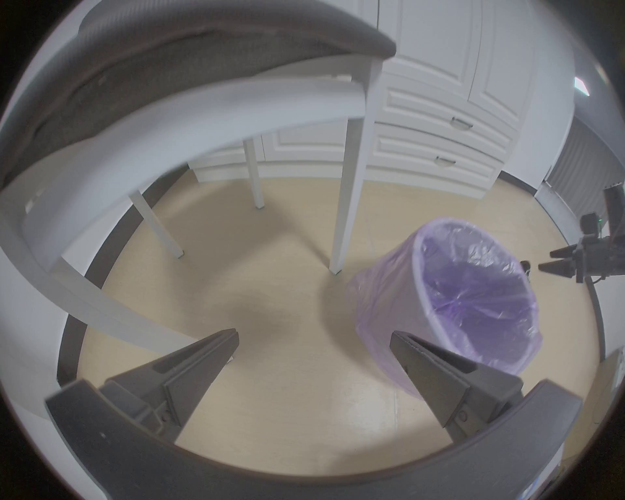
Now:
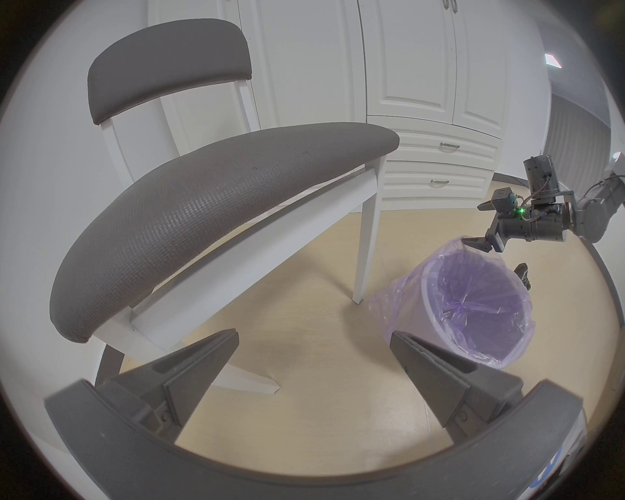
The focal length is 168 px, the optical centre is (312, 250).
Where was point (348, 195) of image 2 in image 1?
[315, 97]
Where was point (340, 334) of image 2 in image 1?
[308, 306]
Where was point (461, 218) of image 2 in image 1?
[462, 205]
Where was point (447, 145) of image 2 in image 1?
[460, 121]
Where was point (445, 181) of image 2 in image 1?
[452, 161]
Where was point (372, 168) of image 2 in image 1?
[360, 82]
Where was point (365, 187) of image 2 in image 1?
[345, 100]
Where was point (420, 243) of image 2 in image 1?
[416, 220]
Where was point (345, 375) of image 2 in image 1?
[308, 355]
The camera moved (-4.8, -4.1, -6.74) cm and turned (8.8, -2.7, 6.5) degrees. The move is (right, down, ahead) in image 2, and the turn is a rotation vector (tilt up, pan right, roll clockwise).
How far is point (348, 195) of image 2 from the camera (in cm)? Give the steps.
In image 1: (315, 97)
Lens distortion: too large to triangulate
Estimated depth ≈ 19.3 cm
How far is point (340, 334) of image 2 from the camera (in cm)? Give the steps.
In image 1: (308, 306)
Lens distortion: too large to triangulate
Estimated depth ≈ 42.1 cm
